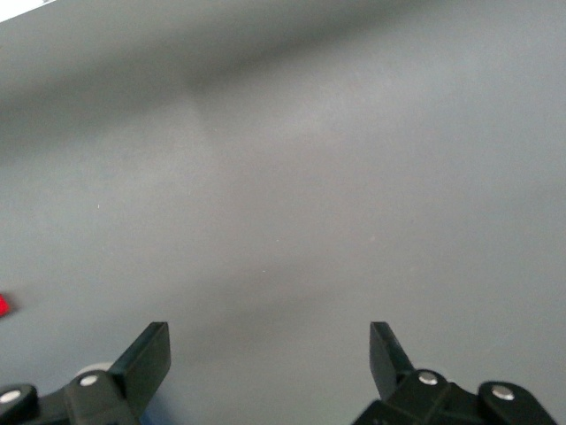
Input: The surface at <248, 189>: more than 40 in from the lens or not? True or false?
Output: false
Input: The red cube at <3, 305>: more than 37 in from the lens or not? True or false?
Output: false
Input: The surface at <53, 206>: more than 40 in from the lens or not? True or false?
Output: false
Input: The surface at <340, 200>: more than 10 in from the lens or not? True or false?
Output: true
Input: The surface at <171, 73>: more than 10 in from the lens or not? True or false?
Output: true
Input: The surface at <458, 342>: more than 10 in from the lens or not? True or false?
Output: true
